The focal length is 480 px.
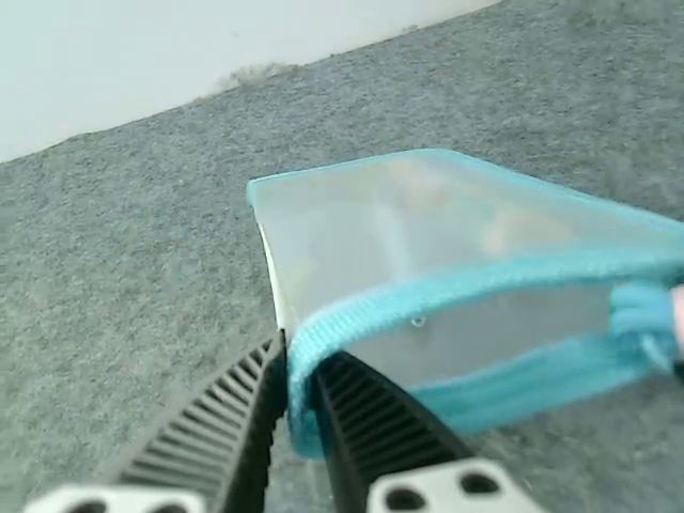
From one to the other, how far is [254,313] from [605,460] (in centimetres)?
16.7

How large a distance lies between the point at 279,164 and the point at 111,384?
0.574ft

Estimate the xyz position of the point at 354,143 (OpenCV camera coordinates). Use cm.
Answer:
(1.0, -7.9, 33.8)

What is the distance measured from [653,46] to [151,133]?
1.267 ft

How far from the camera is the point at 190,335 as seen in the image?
0.817ft

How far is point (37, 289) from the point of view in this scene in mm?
293

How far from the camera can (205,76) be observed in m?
0.405

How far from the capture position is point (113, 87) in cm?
38.9

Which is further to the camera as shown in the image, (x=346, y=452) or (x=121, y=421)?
(x=121, y=421)

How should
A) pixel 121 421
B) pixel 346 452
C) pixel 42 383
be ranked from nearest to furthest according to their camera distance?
1. pixel 346 452
2. pixel 121 421
3. pixel 42 383

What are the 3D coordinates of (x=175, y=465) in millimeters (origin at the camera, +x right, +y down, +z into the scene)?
(-28, 36, 82)

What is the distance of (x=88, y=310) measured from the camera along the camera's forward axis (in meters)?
0.274

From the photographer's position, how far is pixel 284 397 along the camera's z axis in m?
0.120

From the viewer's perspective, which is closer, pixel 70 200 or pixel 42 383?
pixel 42 383

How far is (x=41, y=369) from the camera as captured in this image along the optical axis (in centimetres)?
25.2

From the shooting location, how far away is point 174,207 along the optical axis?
32.1 centimetres

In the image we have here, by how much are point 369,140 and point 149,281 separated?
17.3 cm

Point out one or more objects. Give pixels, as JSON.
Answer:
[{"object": "pouch", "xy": [428, 236]}]
